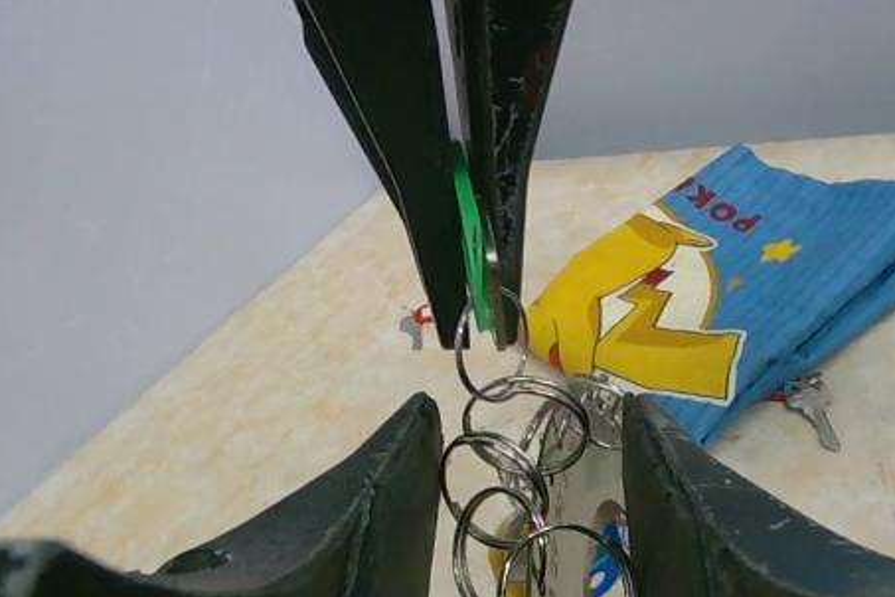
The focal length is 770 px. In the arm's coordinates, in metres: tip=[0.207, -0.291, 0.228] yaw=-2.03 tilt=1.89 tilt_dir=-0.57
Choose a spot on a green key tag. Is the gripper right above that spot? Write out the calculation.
Green key tag: pixel (475, 236)
Spot straight below the gripper: (532, 414)
Offset right in the picture ≈ 0.003 m
Offset up in the picture ≈ 0.004 m
Picture right, in the arm's axes = (cos(yaw), sin(yaw)) = (cos(-2.03), sin(-2.03)) = (-0.443, -0.896)
Picture up, in the arm's axes = (-sin(yaw), cos(yaw)) = (0.896, -0.443)
Move = offset right × picture right + offset up × picture up = 0.003 × (-0.443, -0.896) + 0.004 × (0.896, -0.443) = (0.002, -0.004) m
Goal = tip + move = (0.207, -0.291) + (0.002, -0.004) = (0.209, -0.295) m
Length of the move = √(0.002² + (-0.004)²) = 0.004 m
Lined up (within 0.02 m)? 0.004 < 0.02, so yes
